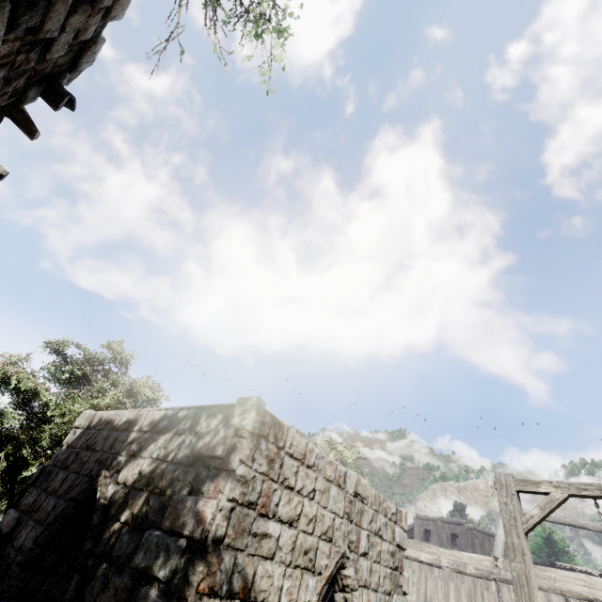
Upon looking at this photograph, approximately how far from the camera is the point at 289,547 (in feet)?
13.8

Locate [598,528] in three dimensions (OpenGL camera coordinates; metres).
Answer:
(15.21, -11.60, -15.38)

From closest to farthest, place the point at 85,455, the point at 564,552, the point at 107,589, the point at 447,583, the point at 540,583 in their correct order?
the point at 107,589, the point at 85,455, the point at 540,583, the point at 447,583, the point at 564,552

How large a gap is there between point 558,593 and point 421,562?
5325 millimetres

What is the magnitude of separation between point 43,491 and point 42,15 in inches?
309

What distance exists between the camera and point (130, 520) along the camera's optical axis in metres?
4.16

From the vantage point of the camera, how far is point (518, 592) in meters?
4.71

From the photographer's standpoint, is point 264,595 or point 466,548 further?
point 466,548

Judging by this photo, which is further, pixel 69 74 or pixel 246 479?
pixel 69 74

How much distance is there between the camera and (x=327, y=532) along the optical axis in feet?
16.3

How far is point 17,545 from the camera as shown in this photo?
5312 millimetres

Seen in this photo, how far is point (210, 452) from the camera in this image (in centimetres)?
408

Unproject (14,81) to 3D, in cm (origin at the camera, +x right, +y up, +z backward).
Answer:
(-388, 297, -407)

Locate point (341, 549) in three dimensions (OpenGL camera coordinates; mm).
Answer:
(689, -4191, -5070)

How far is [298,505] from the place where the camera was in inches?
179

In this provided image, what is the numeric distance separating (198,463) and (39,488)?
4.78 metres

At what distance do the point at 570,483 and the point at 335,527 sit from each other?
13.3 feet

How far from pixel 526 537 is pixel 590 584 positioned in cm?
1220

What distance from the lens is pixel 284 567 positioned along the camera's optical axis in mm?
4066

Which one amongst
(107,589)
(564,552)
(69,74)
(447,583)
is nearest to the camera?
(107,589)

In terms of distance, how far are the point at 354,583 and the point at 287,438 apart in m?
2.92

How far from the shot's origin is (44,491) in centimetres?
603

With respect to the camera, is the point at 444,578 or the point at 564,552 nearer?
the point at 444,578
